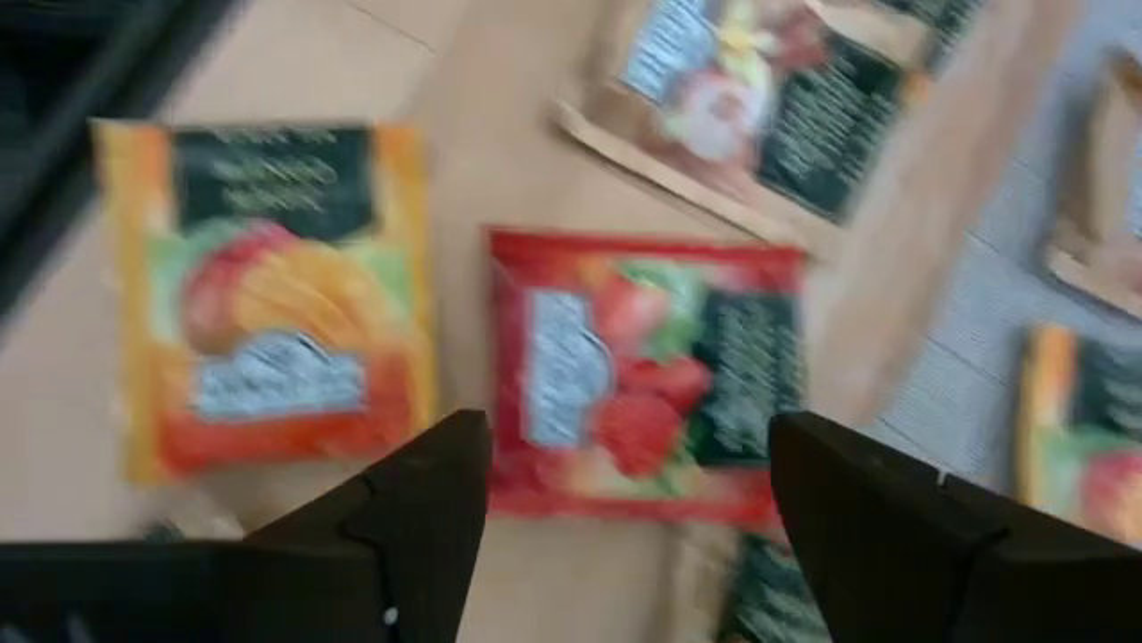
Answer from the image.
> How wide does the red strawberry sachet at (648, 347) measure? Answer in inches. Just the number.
2.9
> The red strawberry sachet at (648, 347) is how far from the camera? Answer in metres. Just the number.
0.135
